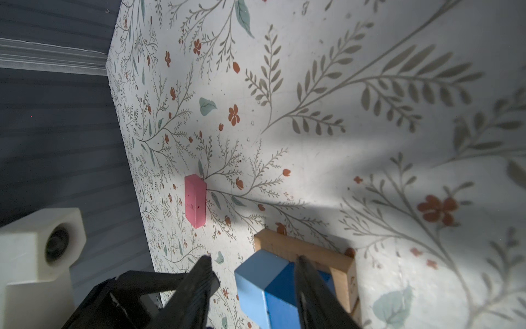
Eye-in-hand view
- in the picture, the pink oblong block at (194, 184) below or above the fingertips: above
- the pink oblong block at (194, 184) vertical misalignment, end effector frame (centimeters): down 3.7
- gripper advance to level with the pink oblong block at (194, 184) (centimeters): 12.7
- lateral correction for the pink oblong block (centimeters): left 6.9
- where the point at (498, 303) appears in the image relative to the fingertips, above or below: below
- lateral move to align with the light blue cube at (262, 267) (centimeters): right 0.7
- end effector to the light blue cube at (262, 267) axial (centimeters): 2.2
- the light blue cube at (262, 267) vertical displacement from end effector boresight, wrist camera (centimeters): down 3.4
